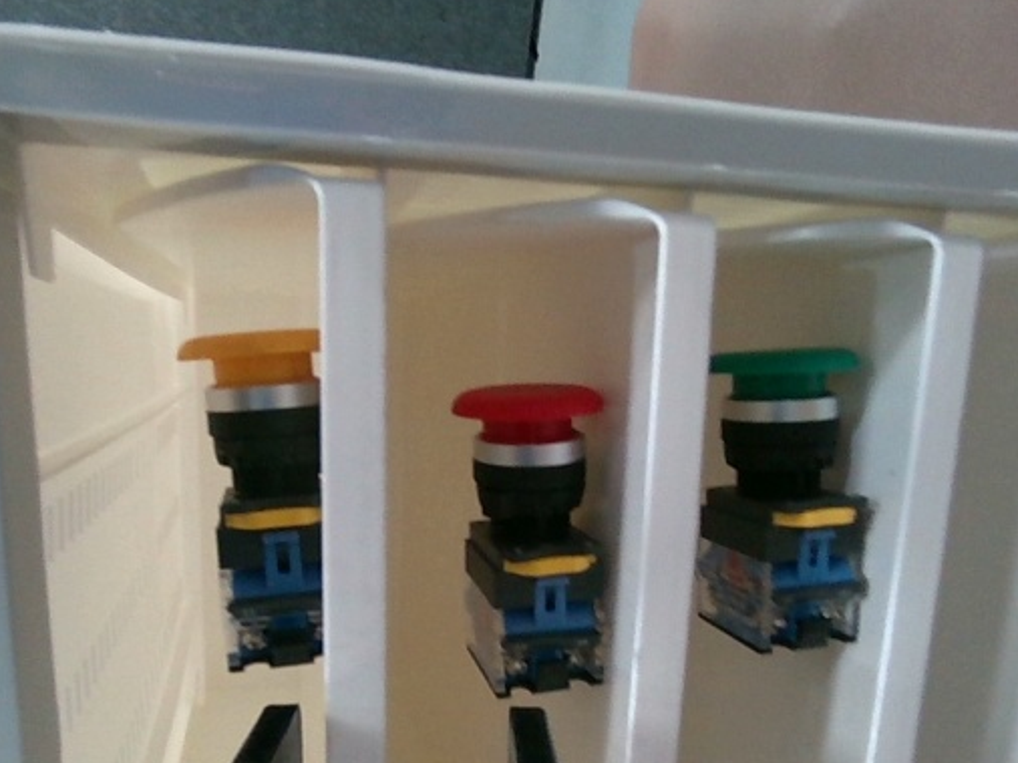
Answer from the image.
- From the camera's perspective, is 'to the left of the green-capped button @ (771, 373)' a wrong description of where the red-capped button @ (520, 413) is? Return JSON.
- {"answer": "no"}
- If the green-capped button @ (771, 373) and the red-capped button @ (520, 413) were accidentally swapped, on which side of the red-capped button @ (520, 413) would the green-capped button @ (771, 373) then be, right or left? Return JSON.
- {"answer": "left"}
